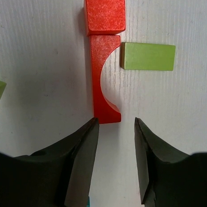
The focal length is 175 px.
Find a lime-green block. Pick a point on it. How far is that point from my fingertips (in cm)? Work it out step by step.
Where the fingertips would meet: pixel (116, 122), depth: about 14.9 cm
Lime-green block: pixel (148, 56), depth: about 16.2 cm
Ahead = object depth - fingertip depth = 16.2 - 14.9 = 1.3 cm
Right of the fingertips: about 2.9 cm
Down from the fingertips: about -5.9 cm
Total distance = sqrt(ahead^2 + right^2 + down^2) = sqrt(1.3^2 + 2.9^2 + (-5.9)^2) = 6.7 cm
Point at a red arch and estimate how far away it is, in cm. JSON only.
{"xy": [96, 78], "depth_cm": 14.5}
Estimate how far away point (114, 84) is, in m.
0.17
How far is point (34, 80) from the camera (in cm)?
15.7
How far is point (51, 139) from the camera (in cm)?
17.6
